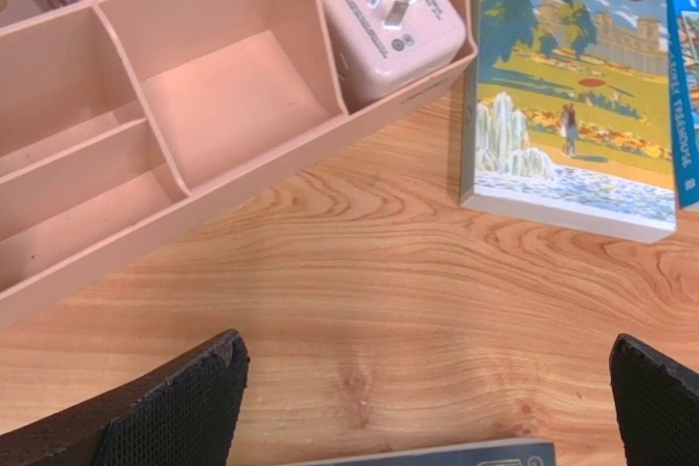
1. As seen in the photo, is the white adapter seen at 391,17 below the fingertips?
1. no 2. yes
1.
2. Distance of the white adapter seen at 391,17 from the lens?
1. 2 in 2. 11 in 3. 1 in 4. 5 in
2.
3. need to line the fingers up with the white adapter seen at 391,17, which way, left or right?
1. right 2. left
2.
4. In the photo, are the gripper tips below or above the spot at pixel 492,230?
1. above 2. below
2.
